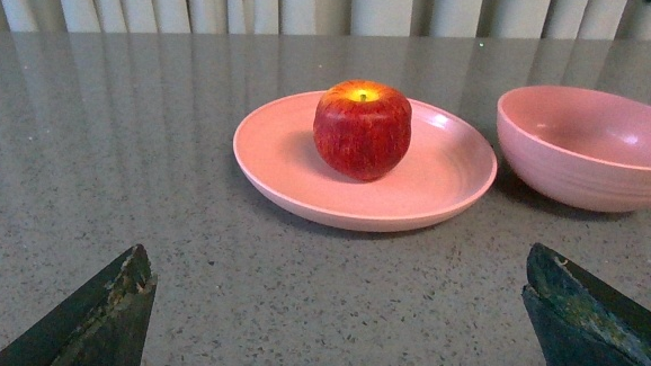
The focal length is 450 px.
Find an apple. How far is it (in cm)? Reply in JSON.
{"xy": [362, 122], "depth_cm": 30.2}
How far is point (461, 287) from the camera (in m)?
0.248
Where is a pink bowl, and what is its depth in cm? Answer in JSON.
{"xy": [591, 171], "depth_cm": 26.5}
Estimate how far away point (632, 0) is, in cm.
70.9
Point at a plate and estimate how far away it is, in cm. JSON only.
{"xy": [446, 169], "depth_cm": 34.7}
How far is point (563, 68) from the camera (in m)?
0.600
